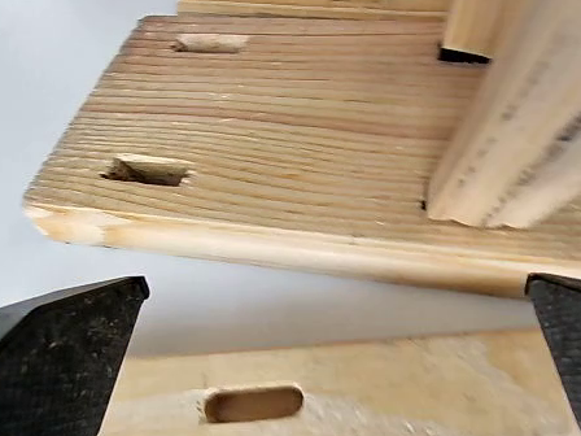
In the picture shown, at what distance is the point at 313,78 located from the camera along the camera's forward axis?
0.202 m

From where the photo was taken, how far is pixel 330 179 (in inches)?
6.36

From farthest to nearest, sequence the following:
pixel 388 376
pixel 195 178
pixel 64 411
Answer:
pixel 195 178
pixel 388 376
pixel 64 411

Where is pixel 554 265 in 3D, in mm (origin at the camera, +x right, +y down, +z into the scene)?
(87, 15, 123)

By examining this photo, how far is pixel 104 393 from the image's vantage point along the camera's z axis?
79mm

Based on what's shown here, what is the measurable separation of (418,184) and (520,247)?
44mm

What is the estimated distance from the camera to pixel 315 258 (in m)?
0.151

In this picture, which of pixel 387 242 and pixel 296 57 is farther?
pixel 296 57

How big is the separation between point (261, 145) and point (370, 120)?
50mm

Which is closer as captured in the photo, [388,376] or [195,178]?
[388,376]

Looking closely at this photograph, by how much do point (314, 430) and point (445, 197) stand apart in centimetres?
8.6

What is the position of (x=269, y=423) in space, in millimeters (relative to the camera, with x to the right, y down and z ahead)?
(-7, 65, 119)

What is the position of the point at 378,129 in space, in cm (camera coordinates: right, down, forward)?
(3.9, -3.9, 17.5)

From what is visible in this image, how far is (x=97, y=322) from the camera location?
0.081 m

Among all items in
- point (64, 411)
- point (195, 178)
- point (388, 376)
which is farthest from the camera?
point (195, 178)

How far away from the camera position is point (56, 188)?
0.177m

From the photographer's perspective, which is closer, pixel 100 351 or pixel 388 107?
pixel 100 351

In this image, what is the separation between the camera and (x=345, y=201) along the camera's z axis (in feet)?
0.503

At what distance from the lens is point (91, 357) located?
0.077m

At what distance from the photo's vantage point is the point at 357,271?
0.153 metres

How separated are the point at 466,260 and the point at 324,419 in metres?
0.071

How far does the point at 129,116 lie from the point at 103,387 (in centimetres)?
15.1

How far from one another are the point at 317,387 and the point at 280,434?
0.018 meters
